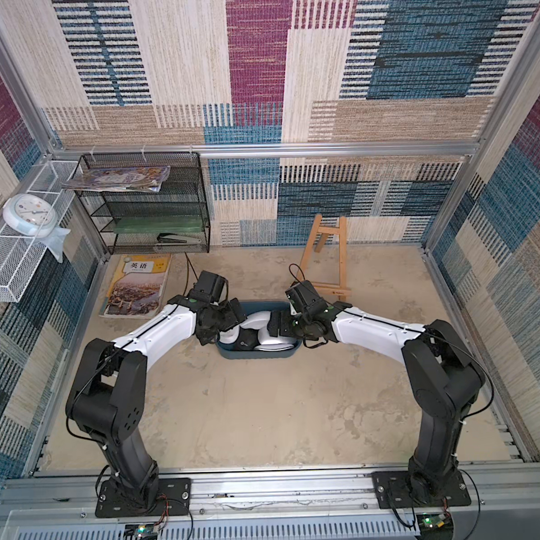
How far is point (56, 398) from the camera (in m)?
0.948
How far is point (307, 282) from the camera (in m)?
0.762
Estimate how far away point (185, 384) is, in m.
0.926
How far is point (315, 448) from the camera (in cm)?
81.3
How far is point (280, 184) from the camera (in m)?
1.067
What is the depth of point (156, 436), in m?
0.836
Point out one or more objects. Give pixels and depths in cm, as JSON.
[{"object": "black stapler", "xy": [164, 237], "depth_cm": 112.0}, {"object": "white round clock", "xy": [33, 215], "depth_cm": 76.4}, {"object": "magazine on shelf top", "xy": [110, 179], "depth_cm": 88.4}, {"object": "black wire mesh shelf", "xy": [164, 220], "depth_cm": 113.2}]
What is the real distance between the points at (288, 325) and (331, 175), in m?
0.499
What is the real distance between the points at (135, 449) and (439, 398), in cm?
49.6
